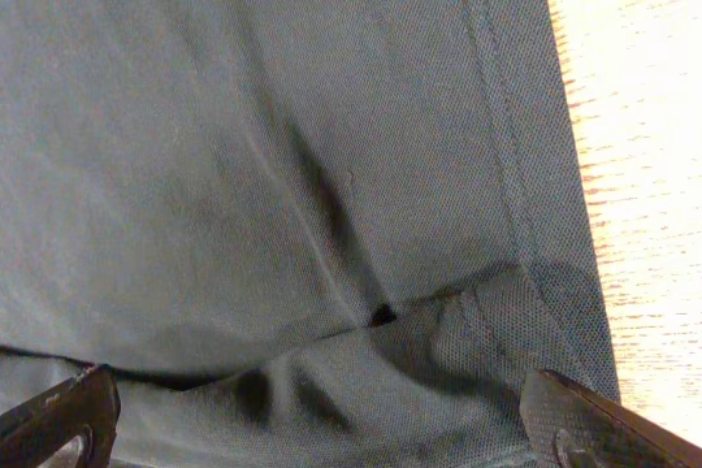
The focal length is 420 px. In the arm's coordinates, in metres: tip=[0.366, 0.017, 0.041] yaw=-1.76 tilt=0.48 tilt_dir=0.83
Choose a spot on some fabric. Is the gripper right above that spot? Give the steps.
Fabric: pixel (251, 209)
Where the gripper would land: (393, 312)
Error right in the image ≈ -0.057 m
Error up in the image ≈ 0.031 m
Image right, in the arm's axes = (cos(yaw), sin(yaw)) = (cos(-1.76), sin(-1.76)) = (-0.188, -0.982)
Image up, in the arm's axes = (-sin(yaw), cos(yaw)) = (0.982, -0.188)
Move = error right × image right + error up × image up = -0.057 × (-0.188, -0.982) + 0.031 × (0.982, -0.188) = (0.041, 0.050) m
Goal = tip + move = (0.366, 0.017) + (0.041, 0.050) = (0.407, 0.067) m
Length of the move = √(0.041² + 0.050²) = 0.065 m
Lined up (within 0.02 m)? 0.065 ≥ 0.02, so no
